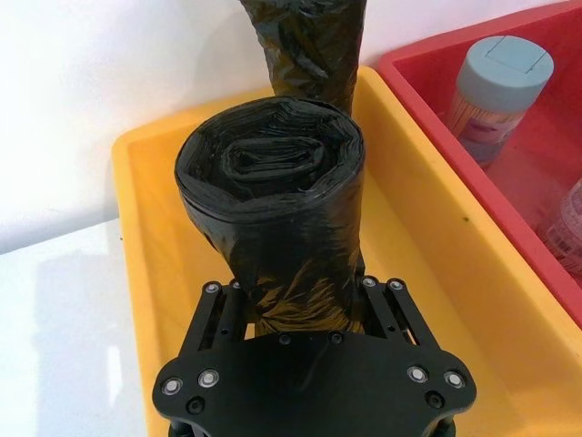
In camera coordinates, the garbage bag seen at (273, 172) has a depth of 118 mm.
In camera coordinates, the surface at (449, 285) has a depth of 223 mm.
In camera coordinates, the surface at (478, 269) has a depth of 187 mm.
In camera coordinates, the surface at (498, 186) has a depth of 274 mm.
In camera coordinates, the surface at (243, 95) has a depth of 248 mm.
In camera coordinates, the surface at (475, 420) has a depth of 195 mm.
